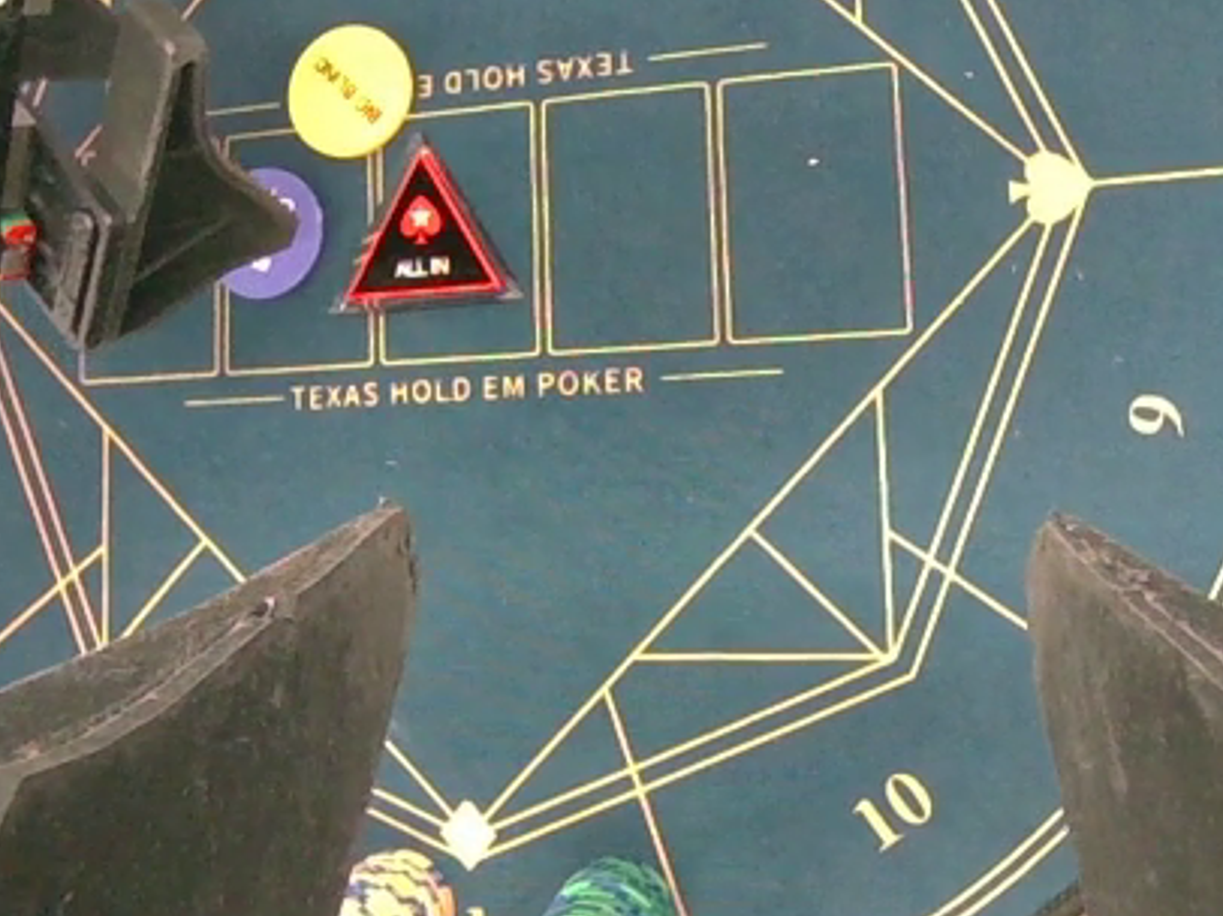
1. With 12 o'clock as straight ahead, which is closer to the direction of the pale yellow disc for a viewer at the camera looking where it looks: 3 o'clock or 9 o'clock?
Options: 9 o'clock | 3 o'clock
9 o'clock
2. To shove the pale yellow disc toward the middle of the image, which side of it do you press on, right or left?
Options: left | right
left
